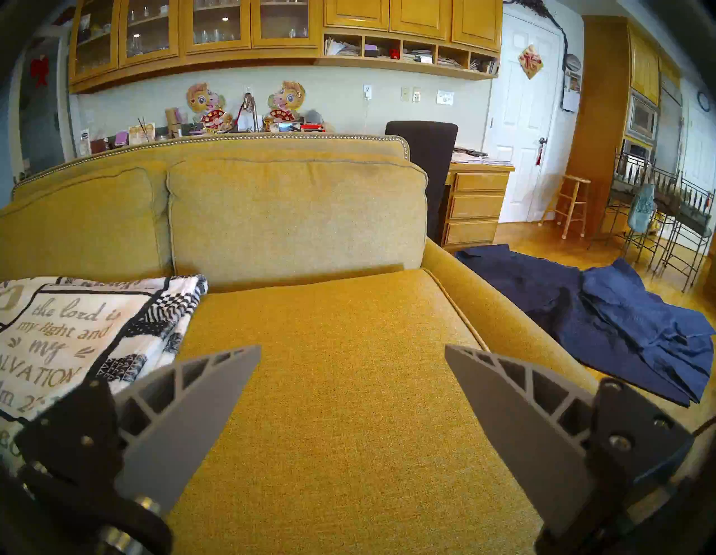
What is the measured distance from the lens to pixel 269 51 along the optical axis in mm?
1487

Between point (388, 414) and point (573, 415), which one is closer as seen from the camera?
point (573, 415)

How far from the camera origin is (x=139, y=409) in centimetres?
6.1

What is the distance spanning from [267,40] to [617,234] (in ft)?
11.82

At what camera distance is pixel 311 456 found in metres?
0.25

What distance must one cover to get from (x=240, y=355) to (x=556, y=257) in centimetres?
279.0

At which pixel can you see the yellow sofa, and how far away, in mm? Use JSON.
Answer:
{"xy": [348, 427], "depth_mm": 275}

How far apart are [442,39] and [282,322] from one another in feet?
7.25

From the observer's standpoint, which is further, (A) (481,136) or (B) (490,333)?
(A) (481,136)

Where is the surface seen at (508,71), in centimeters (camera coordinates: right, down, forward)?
(139.2, -182.5, 209.5)

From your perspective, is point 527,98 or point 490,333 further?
point 527,98

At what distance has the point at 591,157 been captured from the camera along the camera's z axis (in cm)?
236.2

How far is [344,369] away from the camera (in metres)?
0.34

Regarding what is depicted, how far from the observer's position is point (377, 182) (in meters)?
0.65

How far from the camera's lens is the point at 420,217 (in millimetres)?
711

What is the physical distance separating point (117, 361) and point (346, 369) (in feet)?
0.96

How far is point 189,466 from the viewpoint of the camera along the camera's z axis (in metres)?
0.07

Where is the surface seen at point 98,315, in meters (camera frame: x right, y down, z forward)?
(-0.423, 0.068, 0.388)
